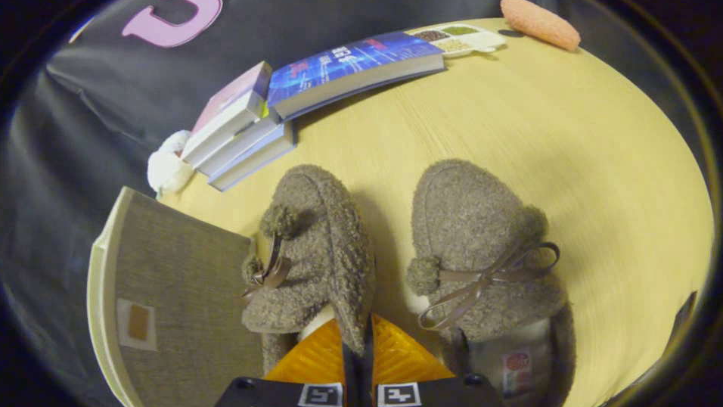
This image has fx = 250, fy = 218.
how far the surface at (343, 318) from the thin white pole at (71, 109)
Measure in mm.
No thin white pole visible.
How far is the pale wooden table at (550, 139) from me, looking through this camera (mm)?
195 millimetres.
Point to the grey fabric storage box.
(187, 313)
